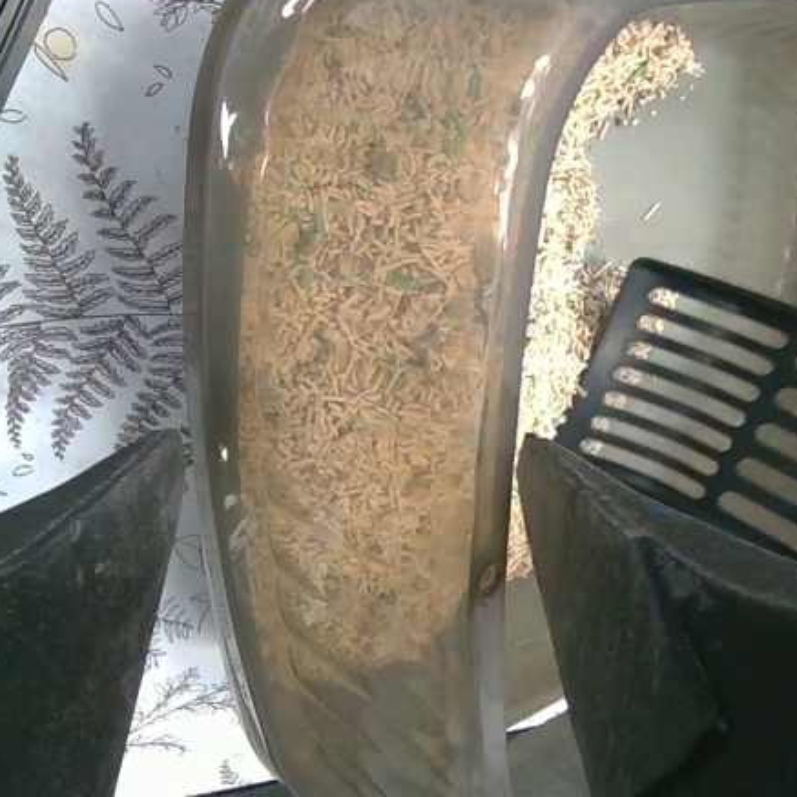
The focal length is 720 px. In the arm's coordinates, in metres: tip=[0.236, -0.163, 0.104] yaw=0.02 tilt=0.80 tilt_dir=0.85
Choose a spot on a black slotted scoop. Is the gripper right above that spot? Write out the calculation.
Black slotted scoop: pixel (763, 418)
Where the gripper would land: (351, 452)
Error right in the picture ≈ 0.182 m
Error up in the picture ≈ -0.036 m (measured parallel to the ground, though from here the point appears above the landing spot)
Picture right, in the arm's axes = (cos(yaw), sin(yaw)) = (cos(0.02), sin(0.02)) = (1.000, 0.020)
Picture up, in the arm's axes = (-sin(yaw), cos(yaw)) = (-0.020, 1.000)
Move = error right × picture right + error up × picture up = 0.182 × (1.000, 0.020) + (-0.036) × (-0.020, 1.000) = (0.183, -0.032) m
New position = tip + move = (0.236, -0.163) + (0.183, -0.032) = (0.419, -0.195) m
Length of the move = √(0.183² + (-0.032)²) = 0.186 m
Lined up (within 0.02 m)? 0.186 ≥ 0.02, so no
